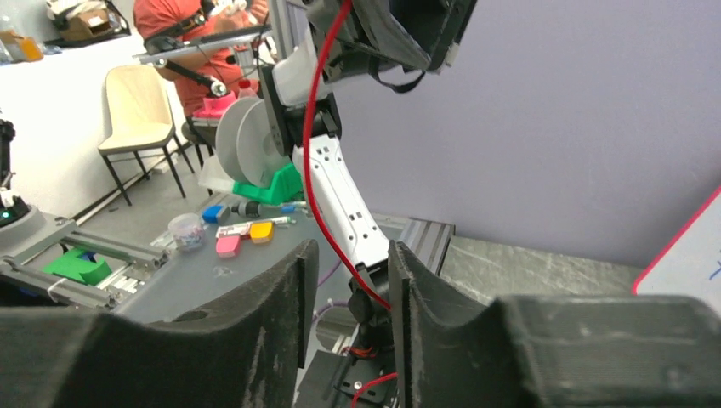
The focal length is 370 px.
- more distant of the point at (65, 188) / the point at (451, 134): the point at (65, 188)
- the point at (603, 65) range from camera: 51.7 cm
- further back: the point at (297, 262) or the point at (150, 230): the point at (150, 230)
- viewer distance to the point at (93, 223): 232.2 cm
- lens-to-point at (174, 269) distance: 70.1 cm
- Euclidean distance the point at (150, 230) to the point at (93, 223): 45.7 cm
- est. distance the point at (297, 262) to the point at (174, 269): 69.2 cm
